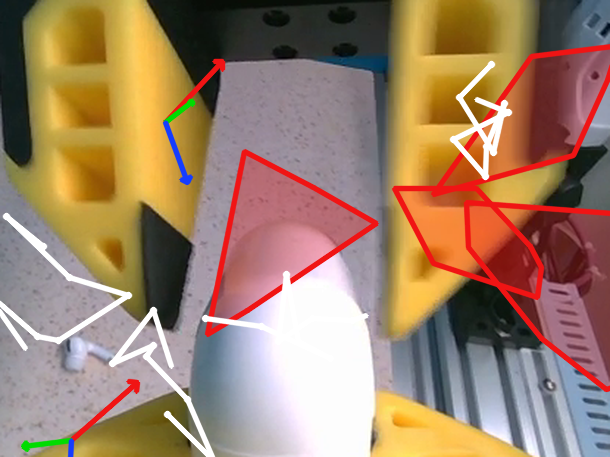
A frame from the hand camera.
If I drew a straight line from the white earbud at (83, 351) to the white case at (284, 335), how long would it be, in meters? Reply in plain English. 0.344 metres or so.
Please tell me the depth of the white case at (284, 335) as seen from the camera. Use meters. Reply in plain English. The depth is 0.060 metres.
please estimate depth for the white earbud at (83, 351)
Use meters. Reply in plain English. That's 0.366 metres.
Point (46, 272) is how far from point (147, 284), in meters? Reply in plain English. roughly 0.354 metres
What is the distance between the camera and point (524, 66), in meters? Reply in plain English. Roughly 0.087 metres from the viewpoint.
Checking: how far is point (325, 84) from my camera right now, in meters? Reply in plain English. Estimated at 0.628 metres.
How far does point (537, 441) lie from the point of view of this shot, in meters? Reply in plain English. The depth is 0.400 metres.
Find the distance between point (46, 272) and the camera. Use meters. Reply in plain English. About 0.411 metres from the camera.
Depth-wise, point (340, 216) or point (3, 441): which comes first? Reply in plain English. The nearer one is point (3, 441).
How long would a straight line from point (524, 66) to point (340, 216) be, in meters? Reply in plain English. About 0.416 metres, straight-line.
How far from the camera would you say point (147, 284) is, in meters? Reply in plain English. The camera is 0.097 metres from point (147, 284).
